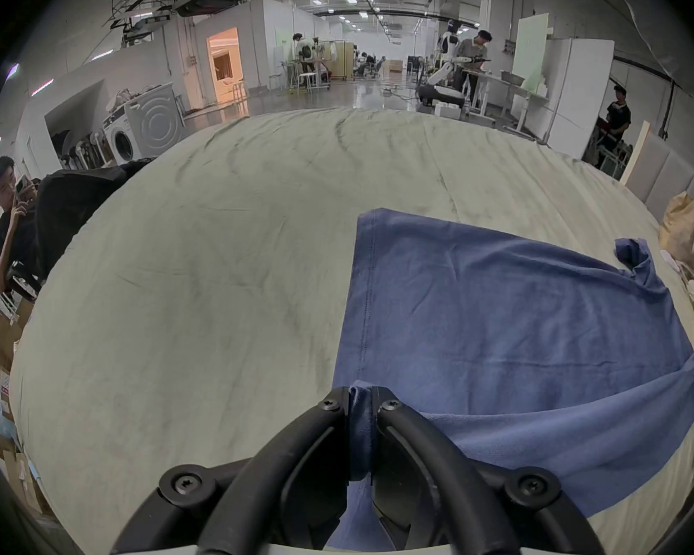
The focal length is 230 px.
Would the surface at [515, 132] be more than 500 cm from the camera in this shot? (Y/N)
N
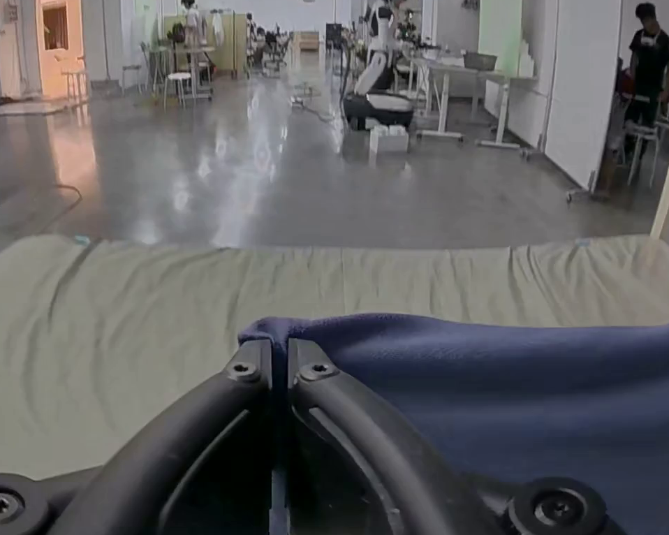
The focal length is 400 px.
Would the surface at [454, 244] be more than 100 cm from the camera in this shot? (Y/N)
Y
